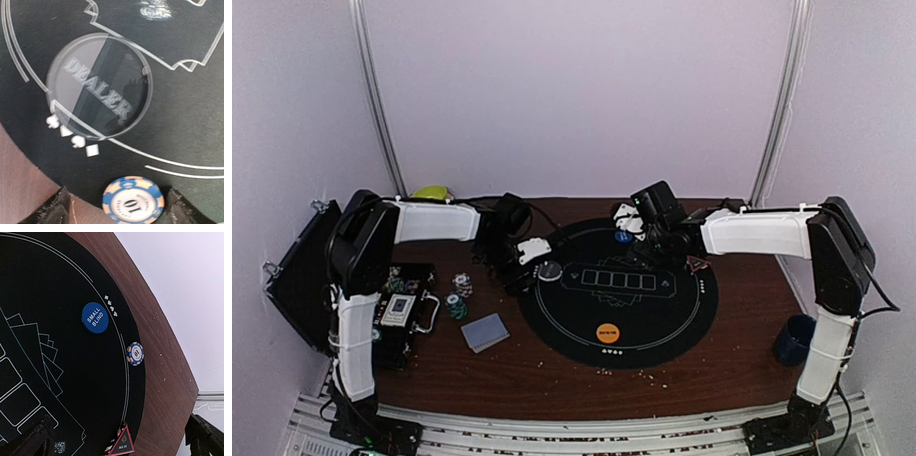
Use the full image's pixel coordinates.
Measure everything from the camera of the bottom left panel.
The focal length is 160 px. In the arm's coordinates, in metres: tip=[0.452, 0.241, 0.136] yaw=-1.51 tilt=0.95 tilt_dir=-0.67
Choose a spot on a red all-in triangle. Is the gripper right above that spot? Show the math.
Red all-in triangle: at (121, 443)
Spot straight below the gripper: (56, 404)
Offset right in the image ~ 0.105 m
Offset up in the image ~ -0.075 m
Image right, in the arm's axes = (cos(yaw), sin(yaw)) = (cos(-1.51), sin(-1.51)) = (0.061, -0.998)
Image up, in the arm's axes = (-sin(yaw), cos(yaw)) = (0.998, 0.061)
Move = offset right * image right + offset up * image up = 0.105 * (0.061, -0.998) + (-0.075) * (0.998, 0.061) = (-0.068, -0.109) m
Goal = tip + move = (0.452, 0.241) + (-0.068, -0.109) = (0.384, 0.132) m
Distance to move = sqrt((-0.068)**2 + (-0.109)**2) = 0.128 m
Lined up (within 0.02 m)? 0.128 >= 0.02, so no
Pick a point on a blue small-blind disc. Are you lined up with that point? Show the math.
Blue small-blind disc: at (94, 317)
Spot straight below the gripper: (56, 404)
Offset right in the image ~ 0.052 m
Offset up in the image ~ 0.124 m
Image right, in the arm's axes = (cos(yaw), sin(yaw)) = (cos(-1.51), sin(-1.51)) = (0.061, -0.998)
Image up, in the arm's axes = (-sin(yaw), cos(yaw)) = (0.998, 0.061)
Move = offset right * image right + offset up * image up = 0.052 * (0.061, -0.998) + 0.124 * (0.998, 0.061) = (0.127, -0.044) m
Goal = tip + move = (0.452, 0.241) + (0.127, -0.044) = (0.579, 0.197) m
Distance to move = sqrt(0.127**2 + (-0.044)**2) = 0.134 m
Lined up (within 0.02 m)? 0.134 >= 0.02, so no
